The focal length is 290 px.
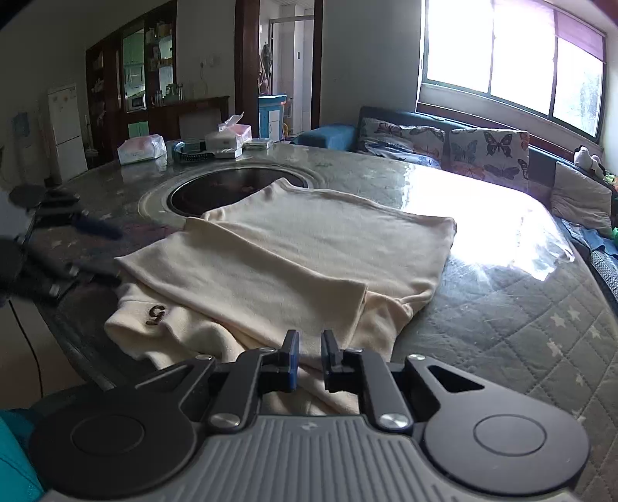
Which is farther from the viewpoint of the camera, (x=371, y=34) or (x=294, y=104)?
(x=294, y=104)

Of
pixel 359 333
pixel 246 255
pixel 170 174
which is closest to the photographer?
pixel 359 333

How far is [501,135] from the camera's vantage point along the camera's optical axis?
148.8cm

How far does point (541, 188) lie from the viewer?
153.2 centimetres

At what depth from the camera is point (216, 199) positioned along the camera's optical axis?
16.77 inches

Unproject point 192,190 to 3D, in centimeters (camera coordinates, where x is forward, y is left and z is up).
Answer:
(46.8, 20.7, 13.7)

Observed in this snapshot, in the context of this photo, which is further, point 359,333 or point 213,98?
point 213,98

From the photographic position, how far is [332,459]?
48mm

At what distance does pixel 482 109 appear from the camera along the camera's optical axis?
2.030 metres

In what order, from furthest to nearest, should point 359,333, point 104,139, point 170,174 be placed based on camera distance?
1. point 104,139
2. point 170,174
3. point 359,333

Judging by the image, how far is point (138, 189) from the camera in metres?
0.479

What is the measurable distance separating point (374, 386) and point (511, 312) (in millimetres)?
235

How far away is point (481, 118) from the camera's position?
6.264ft

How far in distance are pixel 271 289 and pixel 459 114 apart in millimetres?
2561

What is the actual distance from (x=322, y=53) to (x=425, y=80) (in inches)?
43.17

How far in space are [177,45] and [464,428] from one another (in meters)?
3.590

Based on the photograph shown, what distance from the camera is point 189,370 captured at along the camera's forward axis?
81 millimetres

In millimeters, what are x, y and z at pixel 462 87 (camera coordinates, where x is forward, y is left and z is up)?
(2100, -1513, 1773)

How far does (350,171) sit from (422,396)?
0.533m

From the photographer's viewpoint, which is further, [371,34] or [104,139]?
[104,139]

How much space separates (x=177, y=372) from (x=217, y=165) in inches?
23.12

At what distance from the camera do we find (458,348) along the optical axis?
0.196m

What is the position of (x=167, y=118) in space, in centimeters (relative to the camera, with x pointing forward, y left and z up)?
(223.9, 135.8, 142.8)
